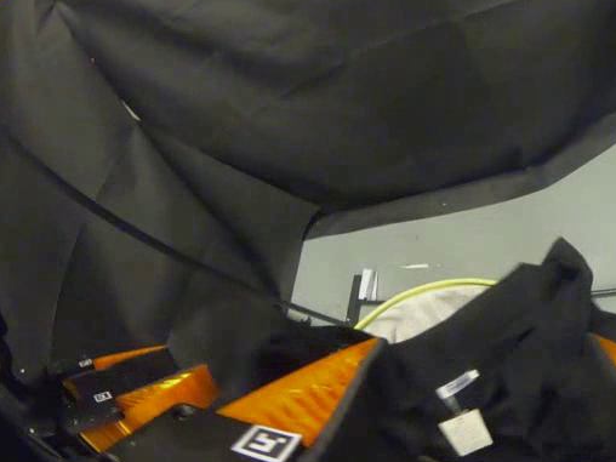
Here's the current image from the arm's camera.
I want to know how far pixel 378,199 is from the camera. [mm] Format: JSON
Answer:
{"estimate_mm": 1251}
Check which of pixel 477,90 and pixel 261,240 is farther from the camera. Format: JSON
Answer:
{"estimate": "pixel 261,240"}
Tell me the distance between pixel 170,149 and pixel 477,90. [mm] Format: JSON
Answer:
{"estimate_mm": 898}
